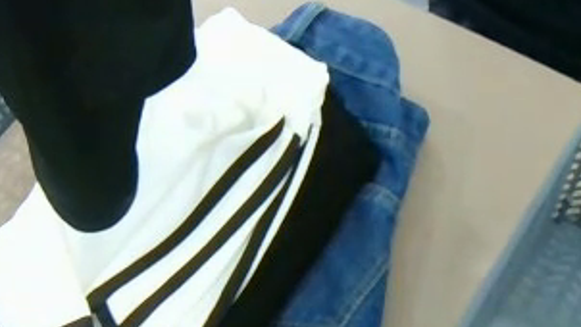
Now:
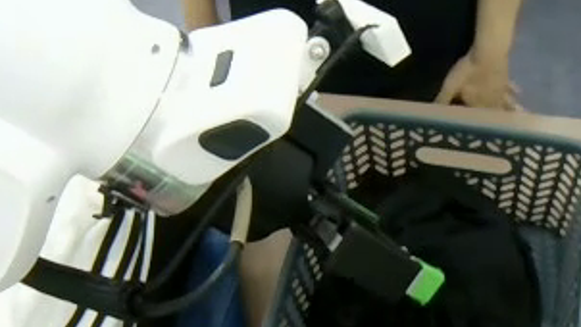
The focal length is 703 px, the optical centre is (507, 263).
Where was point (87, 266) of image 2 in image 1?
[210, 179]
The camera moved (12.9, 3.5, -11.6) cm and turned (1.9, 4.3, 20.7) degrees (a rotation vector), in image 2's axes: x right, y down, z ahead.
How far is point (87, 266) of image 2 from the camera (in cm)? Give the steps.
Same point in image 1: (210, 179)
Lens distortion: too large to triangulate
Depth by eye ≈ 51.2 cm
